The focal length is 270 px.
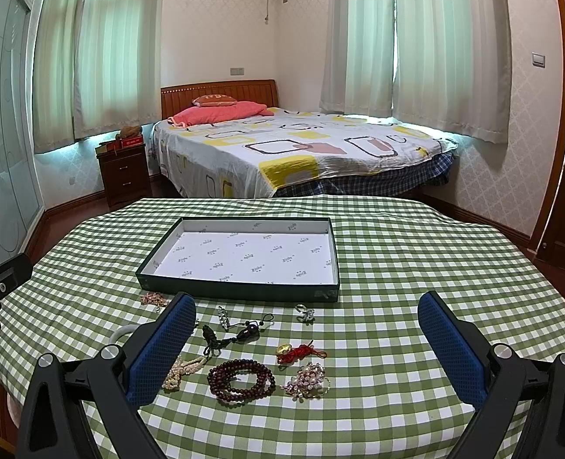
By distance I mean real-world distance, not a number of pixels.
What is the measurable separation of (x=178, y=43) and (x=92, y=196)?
176.2cm

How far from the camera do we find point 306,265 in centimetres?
46.7

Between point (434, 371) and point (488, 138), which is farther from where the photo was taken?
point (488, 138)

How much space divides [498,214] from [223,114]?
91.87 inches

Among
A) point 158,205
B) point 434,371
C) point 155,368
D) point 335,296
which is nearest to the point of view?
point 155,368

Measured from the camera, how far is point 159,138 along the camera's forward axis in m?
1.998

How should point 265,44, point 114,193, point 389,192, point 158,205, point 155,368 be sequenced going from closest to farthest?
point 155,368, point 158,205, point 389,192, point 114,193, point 265,44

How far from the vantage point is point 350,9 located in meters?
1.609

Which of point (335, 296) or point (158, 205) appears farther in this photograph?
point (158, 205)

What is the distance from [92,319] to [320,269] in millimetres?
404

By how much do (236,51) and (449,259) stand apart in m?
3.039

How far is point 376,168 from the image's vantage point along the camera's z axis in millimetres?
1091

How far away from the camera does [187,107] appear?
7.935 ft

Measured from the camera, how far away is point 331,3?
171.2 centimetres

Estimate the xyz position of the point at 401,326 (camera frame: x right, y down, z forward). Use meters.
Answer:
(0.161, 0.137, 0.330)

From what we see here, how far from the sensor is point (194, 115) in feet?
7.000

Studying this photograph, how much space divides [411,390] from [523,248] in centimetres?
175.1

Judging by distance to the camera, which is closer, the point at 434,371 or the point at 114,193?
the point at 434,371

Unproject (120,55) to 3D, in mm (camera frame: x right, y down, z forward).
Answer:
(-1574, -1587, 1780)

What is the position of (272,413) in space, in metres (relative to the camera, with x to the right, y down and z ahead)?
(-0.015, 0.195, 0.237)

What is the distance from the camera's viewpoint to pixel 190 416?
22.9 centimetres

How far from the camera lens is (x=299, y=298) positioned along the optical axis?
0.387 m

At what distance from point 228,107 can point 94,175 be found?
1492mm
